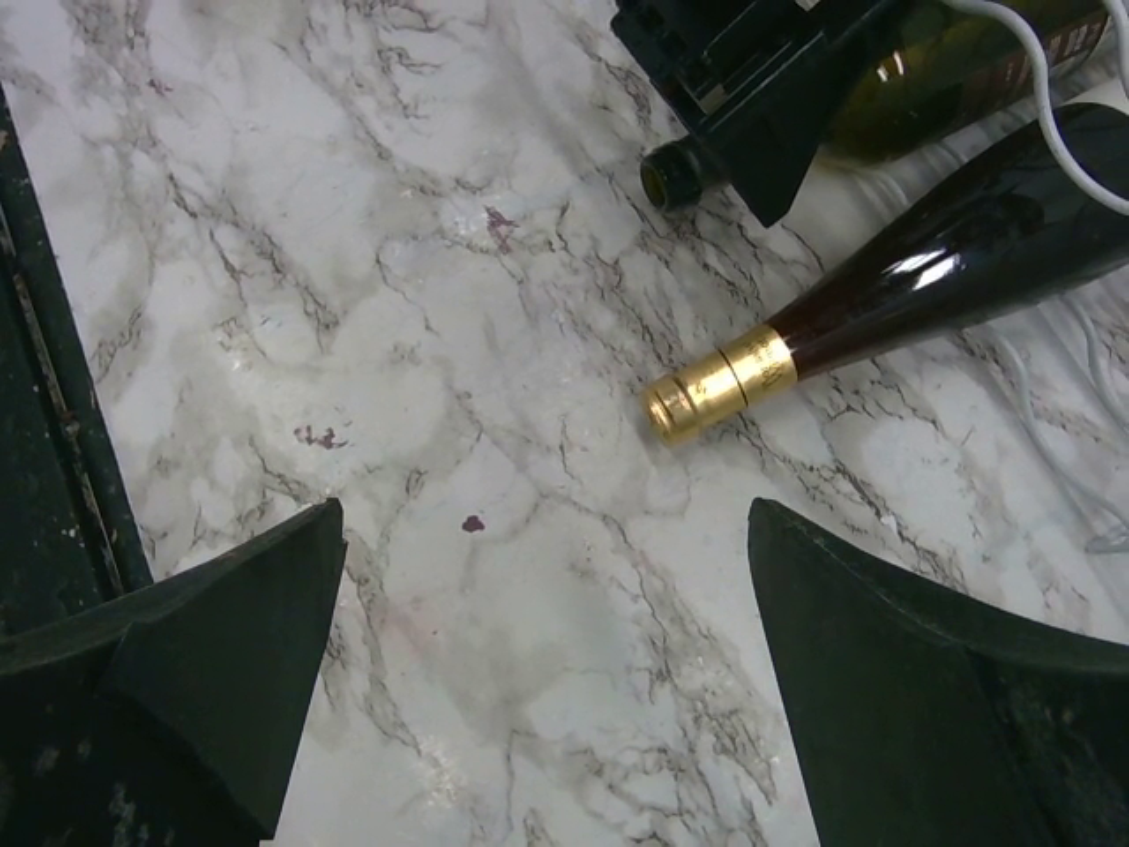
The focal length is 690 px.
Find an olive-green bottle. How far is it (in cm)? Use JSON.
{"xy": [958, 69], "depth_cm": 29.3}
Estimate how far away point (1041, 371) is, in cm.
32.7
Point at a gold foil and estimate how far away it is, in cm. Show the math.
Position in the image: (750, 369)
Opposite edges: (651, 420), (788, 349)
Span in pixels = sqrt((788 - 651)^2 + (420 - 349)^2) = 154 px
Actual span ≈ 6.3 cm
Distance = focal length * actual span / span in pixels = 690 * 6.3 / 154 = 28.2 cm
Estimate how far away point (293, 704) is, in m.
0.121
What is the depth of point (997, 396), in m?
0.324
